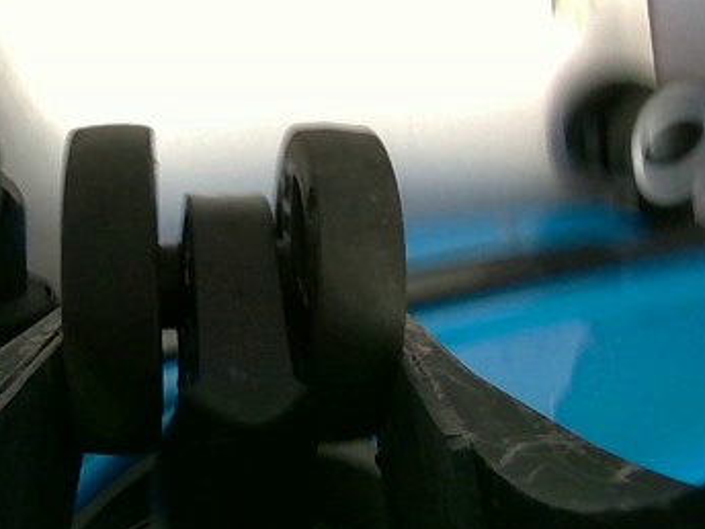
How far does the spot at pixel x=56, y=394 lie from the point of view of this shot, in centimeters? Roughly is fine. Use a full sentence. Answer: The camera is separated from the spot at pixel x=56, y=394 by 11 cm.
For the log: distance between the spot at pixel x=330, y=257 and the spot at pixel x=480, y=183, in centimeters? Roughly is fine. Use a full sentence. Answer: The 3D distance between the spot at pixel x=330, y=257 and the spot at pixel x=480, y=183 comes to 28 cm.
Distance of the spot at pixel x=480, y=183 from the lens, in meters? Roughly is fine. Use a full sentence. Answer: The camera is separated from the spot at pixel x=480, y=183 by 0.39 m.
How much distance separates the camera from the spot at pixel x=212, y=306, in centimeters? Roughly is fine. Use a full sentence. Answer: From the lens, the spot at pixel x=212, y=306 is about 12 cm away.
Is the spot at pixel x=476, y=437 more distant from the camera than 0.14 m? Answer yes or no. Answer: no
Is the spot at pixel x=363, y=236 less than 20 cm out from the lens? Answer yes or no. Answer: yes
